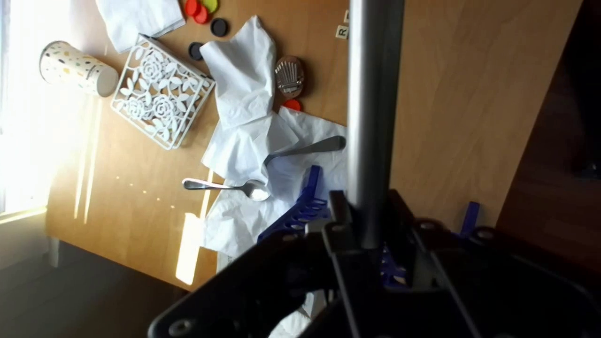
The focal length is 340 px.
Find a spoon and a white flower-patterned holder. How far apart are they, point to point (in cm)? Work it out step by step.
Spoon: pixel (255, 190), depth ≈ 63.4 cm
White flower-patterned holder: pixel (163, 88), depth ≈ 62.9 cm
Offset across the image ≈ 25.1 cm
Depth offset = 63.4 - 62.9 = 0.5 cm
Straight-line distance = √(offset across the image² + depth offset²) = √(25.1² + 0.5²) = 25.1 cm
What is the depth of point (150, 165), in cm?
70.7
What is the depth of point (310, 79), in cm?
58.9
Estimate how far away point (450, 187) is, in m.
0.56
